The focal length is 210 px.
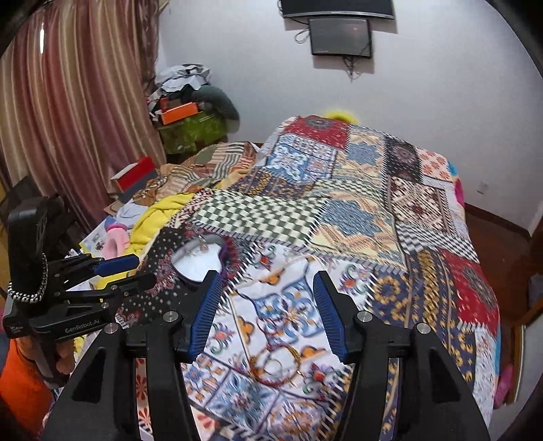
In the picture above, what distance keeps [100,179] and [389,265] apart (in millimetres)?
1893

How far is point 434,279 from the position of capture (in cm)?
22.2

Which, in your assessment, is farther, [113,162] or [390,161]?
[113,162]

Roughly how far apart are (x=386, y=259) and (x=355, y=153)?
0.483 metres

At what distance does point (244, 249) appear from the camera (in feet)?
1.182

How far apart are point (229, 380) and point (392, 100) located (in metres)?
1.552

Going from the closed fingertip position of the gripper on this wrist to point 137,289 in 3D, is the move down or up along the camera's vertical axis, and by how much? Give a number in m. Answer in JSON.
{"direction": "down", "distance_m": 0.026}

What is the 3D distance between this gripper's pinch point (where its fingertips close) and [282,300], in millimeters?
175

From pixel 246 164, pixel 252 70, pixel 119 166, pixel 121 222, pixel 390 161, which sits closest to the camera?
pixel 390 161

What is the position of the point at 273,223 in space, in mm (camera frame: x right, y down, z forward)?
(15, -1, 373)

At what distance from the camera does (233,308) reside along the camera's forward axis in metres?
0.283

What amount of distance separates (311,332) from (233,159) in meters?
0.996

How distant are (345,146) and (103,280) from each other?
2.949 ft

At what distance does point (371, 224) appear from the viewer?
15.13 inches

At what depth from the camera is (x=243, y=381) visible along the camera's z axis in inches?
7.89

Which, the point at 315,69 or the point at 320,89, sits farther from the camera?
the point at 320,89

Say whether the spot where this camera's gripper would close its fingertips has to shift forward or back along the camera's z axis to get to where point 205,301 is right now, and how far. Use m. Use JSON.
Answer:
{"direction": "back", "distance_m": 0.037}

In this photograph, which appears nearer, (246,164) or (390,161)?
(390,161)

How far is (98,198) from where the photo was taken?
1311 mm

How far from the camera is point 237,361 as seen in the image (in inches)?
8.75

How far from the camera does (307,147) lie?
0.673m

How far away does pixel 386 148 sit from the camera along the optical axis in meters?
0.620

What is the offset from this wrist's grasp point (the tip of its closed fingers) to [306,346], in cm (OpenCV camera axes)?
(5.3, 12.1, 10.4)

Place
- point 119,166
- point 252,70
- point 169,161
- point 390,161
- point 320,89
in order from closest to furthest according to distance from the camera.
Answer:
point 390,161
point 320,89
point 252,70
point 119,166
point 169,161

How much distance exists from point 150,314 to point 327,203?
15.61 inches

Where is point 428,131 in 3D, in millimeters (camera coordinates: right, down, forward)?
(1104, -625, 990)

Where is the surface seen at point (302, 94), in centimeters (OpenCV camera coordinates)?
(27.1, -93.9, 129.2)
